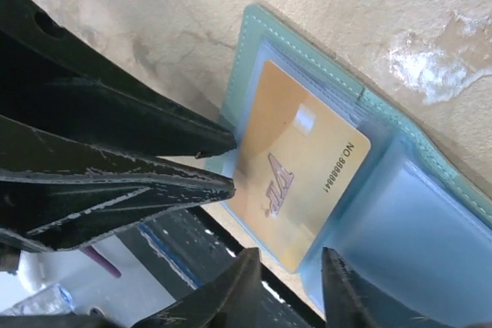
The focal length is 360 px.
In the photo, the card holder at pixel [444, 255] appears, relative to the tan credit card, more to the right.
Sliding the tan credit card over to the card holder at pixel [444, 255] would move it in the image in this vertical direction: down.
